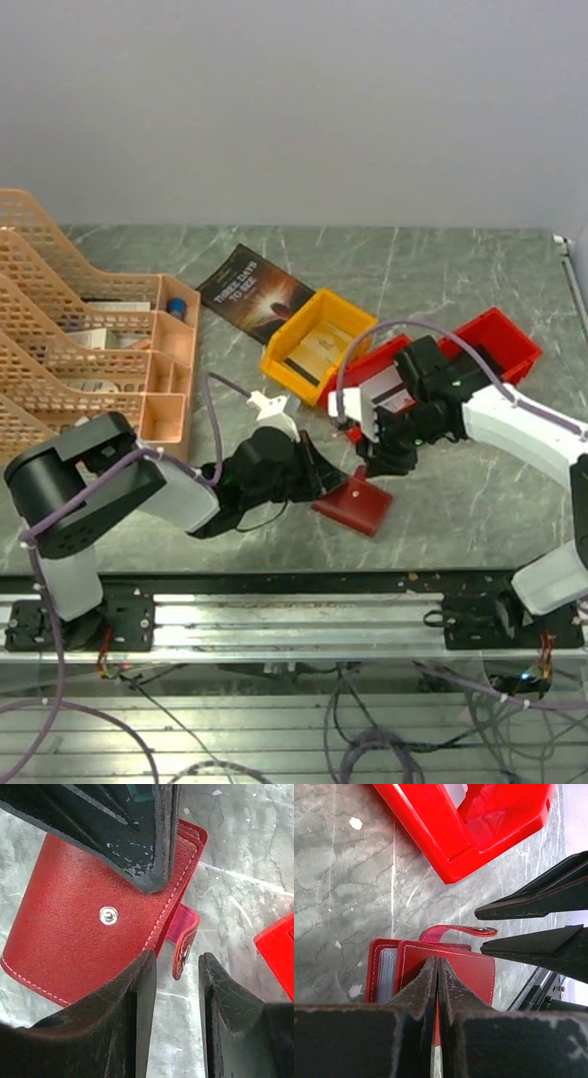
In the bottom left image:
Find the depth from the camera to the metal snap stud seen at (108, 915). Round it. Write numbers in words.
seventeen centimetres
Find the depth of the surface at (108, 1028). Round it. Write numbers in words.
seven centimetres
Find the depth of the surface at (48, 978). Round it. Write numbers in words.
eighteen centimetres
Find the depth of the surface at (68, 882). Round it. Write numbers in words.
seventeen centimetres
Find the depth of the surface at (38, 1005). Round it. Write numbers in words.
twenty-one centimetres
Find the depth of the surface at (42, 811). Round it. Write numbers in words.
twelve centimetres
